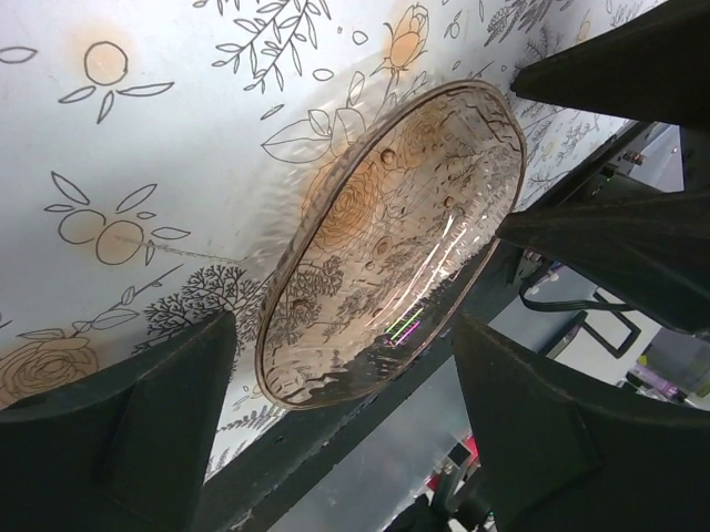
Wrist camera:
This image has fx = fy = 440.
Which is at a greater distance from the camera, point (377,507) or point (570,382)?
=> point (377,507)
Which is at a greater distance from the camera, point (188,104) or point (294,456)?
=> point (294,456)
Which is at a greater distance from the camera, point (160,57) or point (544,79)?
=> point (544,79)
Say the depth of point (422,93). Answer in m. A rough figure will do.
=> 0.16 m
